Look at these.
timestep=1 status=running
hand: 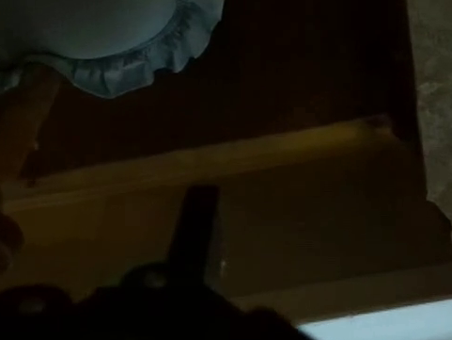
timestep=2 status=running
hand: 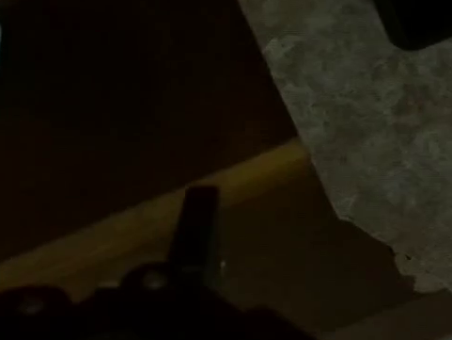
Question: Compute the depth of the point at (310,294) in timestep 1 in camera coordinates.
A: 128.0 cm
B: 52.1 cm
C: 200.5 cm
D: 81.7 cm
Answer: D

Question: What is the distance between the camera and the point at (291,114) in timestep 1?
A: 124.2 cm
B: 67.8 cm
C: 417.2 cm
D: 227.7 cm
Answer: A

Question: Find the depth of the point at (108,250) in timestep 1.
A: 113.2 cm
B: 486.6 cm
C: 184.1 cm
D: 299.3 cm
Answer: A

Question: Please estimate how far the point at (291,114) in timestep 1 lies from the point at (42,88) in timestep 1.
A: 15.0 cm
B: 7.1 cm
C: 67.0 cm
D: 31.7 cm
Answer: C

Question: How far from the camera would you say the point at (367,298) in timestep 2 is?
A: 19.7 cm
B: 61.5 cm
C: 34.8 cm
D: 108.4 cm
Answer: B

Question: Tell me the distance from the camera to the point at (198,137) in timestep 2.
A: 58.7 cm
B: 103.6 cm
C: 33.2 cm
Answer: B

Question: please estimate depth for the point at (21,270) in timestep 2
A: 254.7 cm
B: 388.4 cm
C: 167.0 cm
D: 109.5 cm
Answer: D

